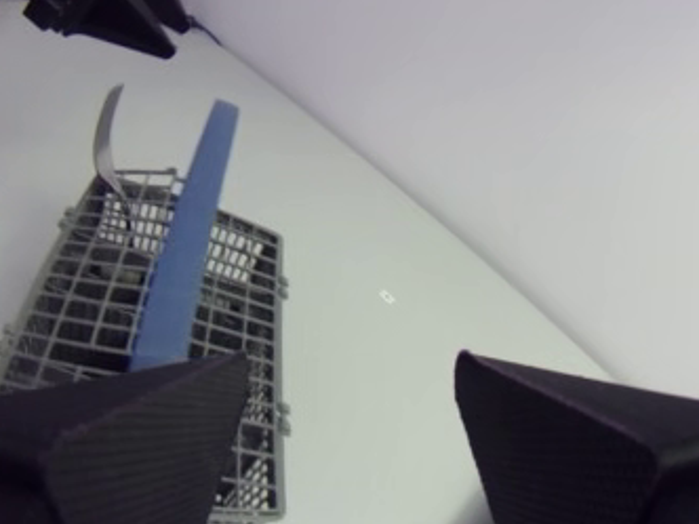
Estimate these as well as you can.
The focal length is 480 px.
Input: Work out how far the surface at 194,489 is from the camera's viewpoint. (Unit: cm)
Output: I'd say 9 centimeters.
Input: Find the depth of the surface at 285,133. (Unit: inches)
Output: Its depth is about 30 inches.
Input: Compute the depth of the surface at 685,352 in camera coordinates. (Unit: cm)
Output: Roughly 63 centimeters from the viewpoint.
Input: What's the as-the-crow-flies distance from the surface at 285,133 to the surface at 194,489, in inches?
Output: Just about 29 inches.
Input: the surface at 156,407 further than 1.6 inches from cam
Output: yep
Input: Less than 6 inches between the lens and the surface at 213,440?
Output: yep
